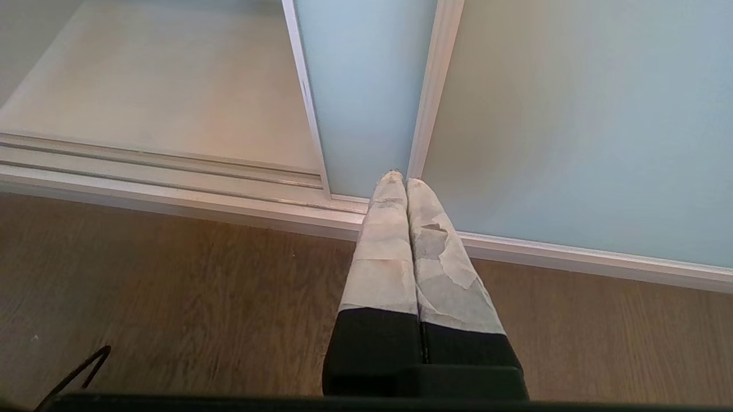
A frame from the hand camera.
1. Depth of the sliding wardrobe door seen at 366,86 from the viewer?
430 millimeters
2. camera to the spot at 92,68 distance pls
859 millimeters
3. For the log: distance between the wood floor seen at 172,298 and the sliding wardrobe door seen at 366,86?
568 millimeters
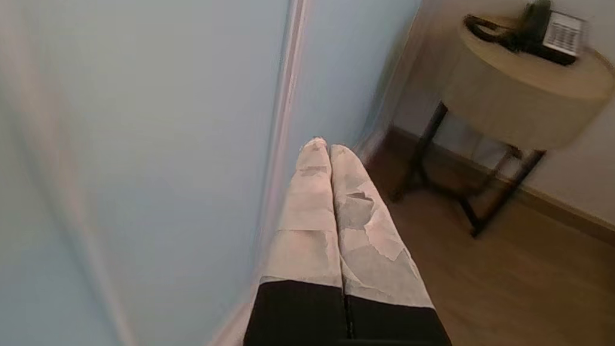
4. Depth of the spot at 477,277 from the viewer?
1291 millimeters
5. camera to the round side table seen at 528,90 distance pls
902 millimeters
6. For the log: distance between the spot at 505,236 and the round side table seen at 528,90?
750 millimeters
